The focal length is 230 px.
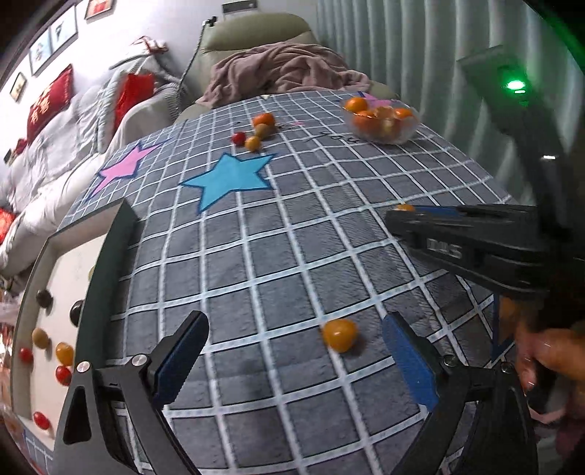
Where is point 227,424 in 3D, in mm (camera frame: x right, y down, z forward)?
(-40, 104, 100)

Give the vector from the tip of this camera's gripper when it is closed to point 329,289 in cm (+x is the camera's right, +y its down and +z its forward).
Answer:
(2.4, -0.7, 2.3)

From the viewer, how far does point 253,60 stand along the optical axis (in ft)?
2.194

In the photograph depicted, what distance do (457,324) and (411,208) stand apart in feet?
0.337

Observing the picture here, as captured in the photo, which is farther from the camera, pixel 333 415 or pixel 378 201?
pixel 378 201

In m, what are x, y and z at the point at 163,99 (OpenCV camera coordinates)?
(-0.614, -0.705, 0.744)

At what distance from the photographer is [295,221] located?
0.198 m

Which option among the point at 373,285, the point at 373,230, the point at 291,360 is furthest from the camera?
the point at 373,230

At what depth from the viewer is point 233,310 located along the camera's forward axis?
0.149m

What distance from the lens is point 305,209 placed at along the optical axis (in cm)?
20.7

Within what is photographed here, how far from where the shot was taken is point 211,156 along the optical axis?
0.998 ft

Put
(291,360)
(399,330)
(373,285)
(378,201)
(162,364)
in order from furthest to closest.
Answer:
1. (378,201)
2. (373,285)
3. (291,360)
4. (399,330)
5. (162,364)

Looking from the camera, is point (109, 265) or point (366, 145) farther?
point (366, 145)

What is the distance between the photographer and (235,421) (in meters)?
0.101

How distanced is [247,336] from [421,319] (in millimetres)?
116

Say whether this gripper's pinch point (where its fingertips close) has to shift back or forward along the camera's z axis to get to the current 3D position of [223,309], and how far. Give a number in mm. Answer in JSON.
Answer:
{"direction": "forward", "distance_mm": 20}

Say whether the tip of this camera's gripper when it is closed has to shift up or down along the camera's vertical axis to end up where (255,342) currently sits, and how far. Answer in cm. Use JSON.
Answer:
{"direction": "down", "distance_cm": 2.4}

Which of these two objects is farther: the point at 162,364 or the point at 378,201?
the point at 378,201

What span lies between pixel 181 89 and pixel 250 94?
2.299 feet

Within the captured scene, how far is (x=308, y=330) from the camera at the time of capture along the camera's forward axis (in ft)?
0.447

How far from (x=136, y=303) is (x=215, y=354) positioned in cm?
9.1

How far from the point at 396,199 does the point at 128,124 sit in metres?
0.995

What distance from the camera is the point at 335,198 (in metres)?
0.213

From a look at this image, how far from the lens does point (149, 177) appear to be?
29.7 centimetres

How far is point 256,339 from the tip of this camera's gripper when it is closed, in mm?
33

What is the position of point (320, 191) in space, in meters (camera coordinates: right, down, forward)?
(0.026, -0.059, 0.222)

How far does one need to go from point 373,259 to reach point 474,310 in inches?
3.68
